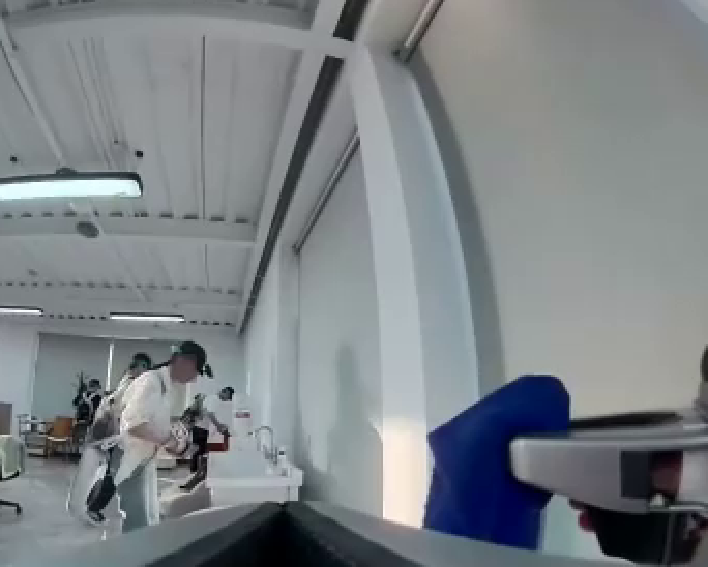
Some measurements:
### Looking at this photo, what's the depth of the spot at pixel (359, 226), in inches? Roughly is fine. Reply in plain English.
The distance between the lens and the spot at pixel (359, 226) is 67 inches.

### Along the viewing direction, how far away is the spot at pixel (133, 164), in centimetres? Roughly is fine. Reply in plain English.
The spot at pixel (133, 164) has a depth from the camera of 203 centimetres.

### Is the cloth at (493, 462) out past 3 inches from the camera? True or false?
true

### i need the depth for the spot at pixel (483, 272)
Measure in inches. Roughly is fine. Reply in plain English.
The estimated depth of the spot at pixel (483, 272) from the camera is 34 inches.

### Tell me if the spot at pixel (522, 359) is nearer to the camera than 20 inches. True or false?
false

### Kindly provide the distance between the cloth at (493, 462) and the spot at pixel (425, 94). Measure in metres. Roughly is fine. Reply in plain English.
The Euclidean distance from the cloth at (493, 462) to the spot at pixel (425, 94) measures 1.38 metres.

